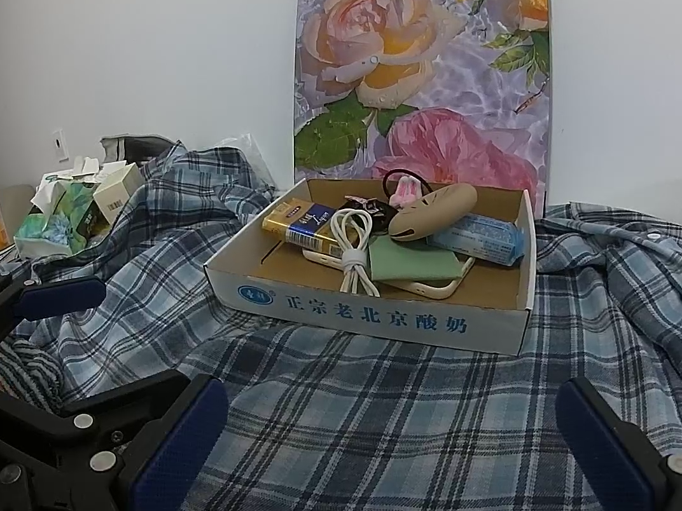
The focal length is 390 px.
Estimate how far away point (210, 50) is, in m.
0.483
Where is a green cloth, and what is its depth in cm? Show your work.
Pixel: (391, 261)
Opposite edges: (369, 258), (457, 258)
Size in the image = 457 - 369 = 88 px
Real size ≈ 7.0 cm
Distance from the camera = focal length × real size / size in the image = 390 × 7.0 / 88 = 31.0 cm
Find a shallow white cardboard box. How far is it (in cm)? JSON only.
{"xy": [420, 321], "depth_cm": 24.7}
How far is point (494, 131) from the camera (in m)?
0.365
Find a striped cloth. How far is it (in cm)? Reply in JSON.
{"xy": [402, 487], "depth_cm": 17.2}
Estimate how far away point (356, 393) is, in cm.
22.6
